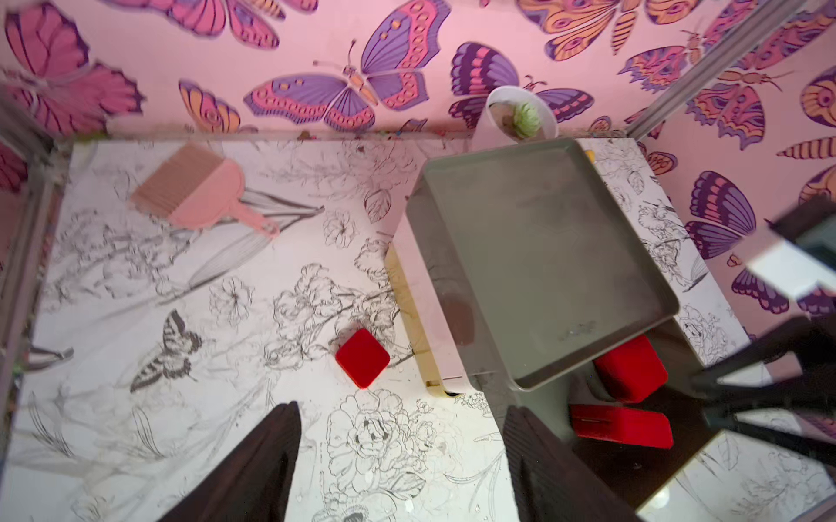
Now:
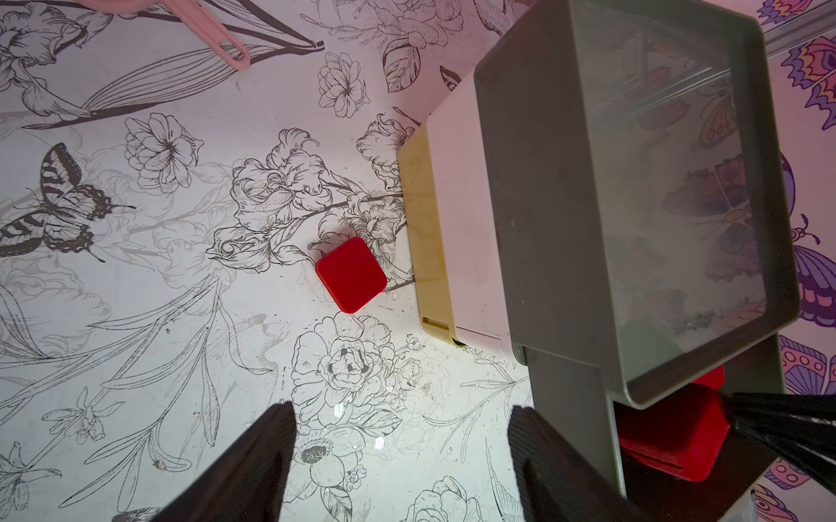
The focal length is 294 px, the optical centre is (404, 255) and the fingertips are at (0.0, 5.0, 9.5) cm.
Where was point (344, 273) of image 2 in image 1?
[355, 357]
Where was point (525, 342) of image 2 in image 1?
[472, 371]
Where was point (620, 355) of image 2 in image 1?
[504, 359]
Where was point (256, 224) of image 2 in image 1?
[291, 334]
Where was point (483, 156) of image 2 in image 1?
[420, 255]
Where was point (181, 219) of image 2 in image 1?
[243, 342]
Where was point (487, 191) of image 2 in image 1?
[428, 276]
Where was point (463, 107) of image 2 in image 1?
[405, 229]
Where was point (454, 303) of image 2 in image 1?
[437, 361]
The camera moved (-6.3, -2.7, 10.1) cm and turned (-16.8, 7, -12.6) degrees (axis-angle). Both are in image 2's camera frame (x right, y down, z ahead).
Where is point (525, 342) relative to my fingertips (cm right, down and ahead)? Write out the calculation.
In image 1: (472, 371)
Lens distortion: small
Without the rotation = (472, 371) rotated by (16.8, -7, 12.6) degrees = (416, 286)
Shift in x = 416 - 525 = -109 px
Pixels from centre = 416 - 404 = 12 px
Depth = (focal length × move right - pixels from centre × move ahead) / shift = (294 × (-6.3) - 12 × 10.1) / (-109) = (-1852.2 - 121.2) / (-109) = -1973.4 / (-109) = 18.1 cm
Right of the camera ≈ 7.4 cm
Down from the camera ≈ 5.0 cm
Offset = (right, down, depth) - fingertips = (7.4, 5.0, 18.1) - (0.0, 5.0, 9.5) = (7.4, 0.0, 8.6) cm
Would the fingertips close on that exact spot? no
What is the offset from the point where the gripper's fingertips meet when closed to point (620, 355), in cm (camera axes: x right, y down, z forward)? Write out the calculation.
In image 1: (504, 359)
Lens distortion: small
Without the rotation = (504, 359) rotated by (16.8, -7, 12.6) degrees = (447, 281)
Shift in x = 447 - 620 = -173 px
Pixels from centre = 447 - 404 = 43 px
Depth = (focal length × move right - pixels from centre × move ahead) / shift = (294 × (-6.3) - 43 × 10.1) / (-173) = (-1852.2 - 434.3) / (-173) = -2286.5 / (-173) = 13.2 cm
Right of the camera ≈ 9.7 cm
Down from the camera ≈ 4.2 cm
Offset = (right, down, depth) - fingertips = (9.7, 4.2, 13.2) - (0.0, 5.0, 9.5) = (9.7, -0.8, 3.7) cm
Would the fingertips close on that exact spot? no
